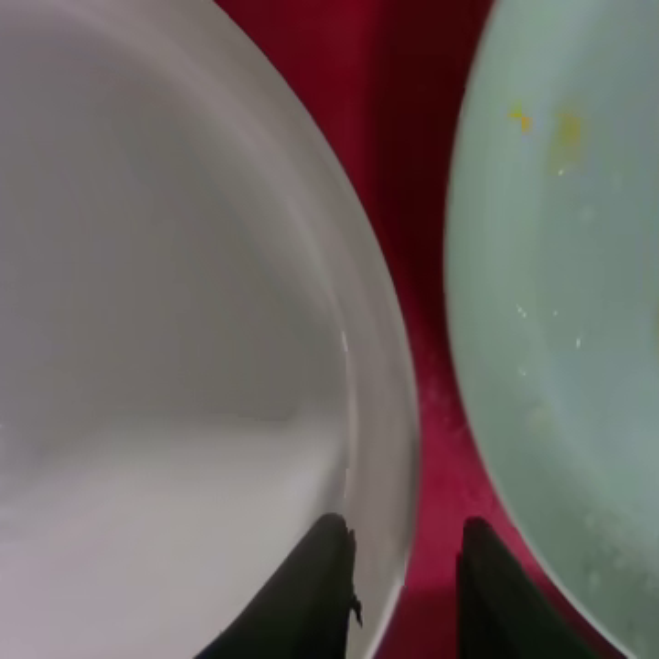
Straight-line distance, gripper fingertips to the white plate near x=118, y=378?
Answer: ~6.7 cm.
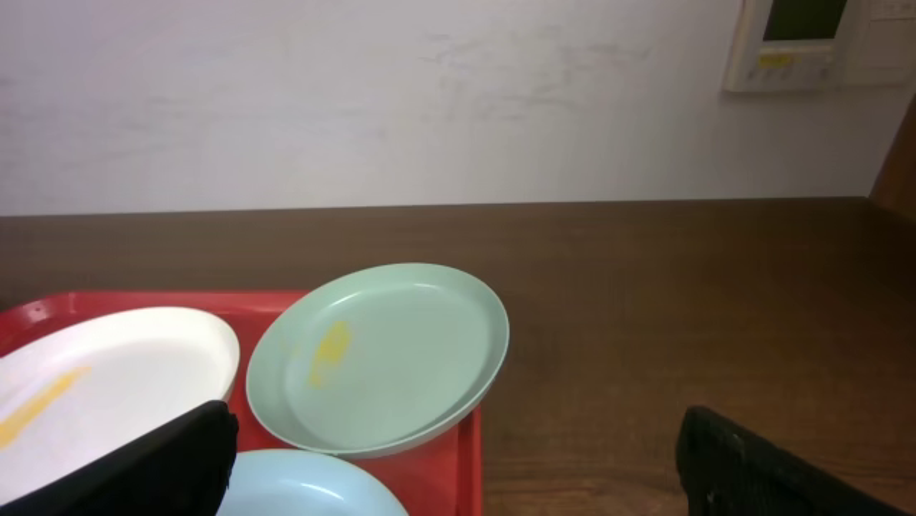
Straight-line distance, gripper fingertips to the white plate near x=106, y=379?
Answer: ~36.5 cm.
